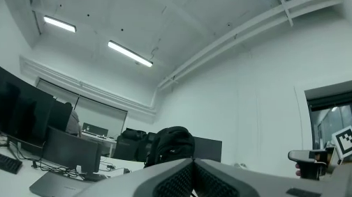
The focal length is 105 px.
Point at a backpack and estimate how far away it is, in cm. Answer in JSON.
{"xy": [171, 143], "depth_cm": 64.1}
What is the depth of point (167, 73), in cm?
342.4
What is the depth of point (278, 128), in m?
0.953
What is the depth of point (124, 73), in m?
3.003
